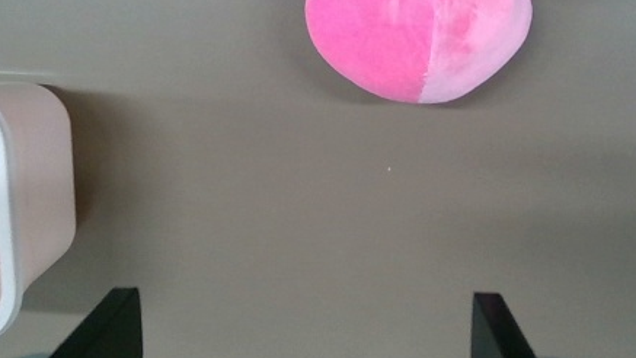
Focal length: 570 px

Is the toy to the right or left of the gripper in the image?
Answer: right
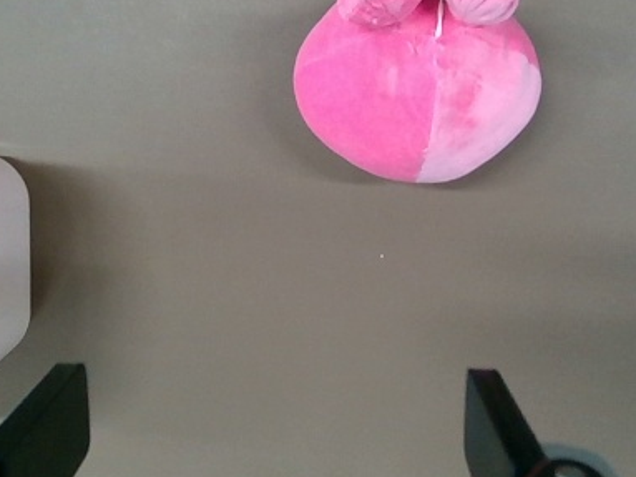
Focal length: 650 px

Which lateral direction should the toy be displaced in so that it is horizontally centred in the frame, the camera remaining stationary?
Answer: left
